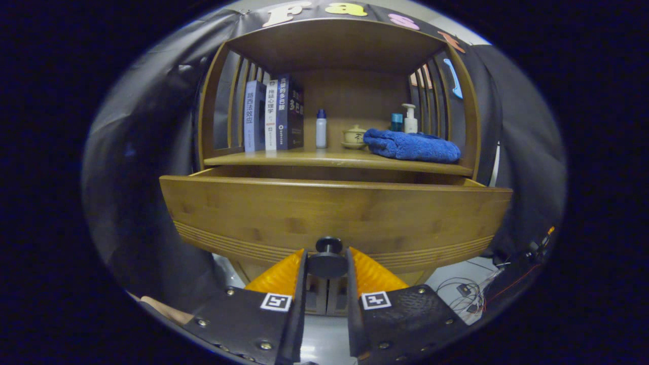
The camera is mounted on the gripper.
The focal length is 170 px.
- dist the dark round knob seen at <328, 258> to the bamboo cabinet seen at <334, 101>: 60.6cm
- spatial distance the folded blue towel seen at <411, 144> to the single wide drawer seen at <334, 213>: 20.7cm
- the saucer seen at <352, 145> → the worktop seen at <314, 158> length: 25.7cm
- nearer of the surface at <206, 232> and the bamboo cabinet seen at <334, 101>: the surface at <206, 232>
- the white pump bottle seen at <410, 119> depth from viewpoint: 44.7cm
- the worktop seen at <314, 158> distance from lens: 25.8cm
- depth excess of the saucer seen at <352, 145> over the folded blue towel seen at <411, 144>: 22.2cm
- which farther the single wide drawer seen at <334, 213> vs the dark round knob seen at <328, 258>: the single wide drawer
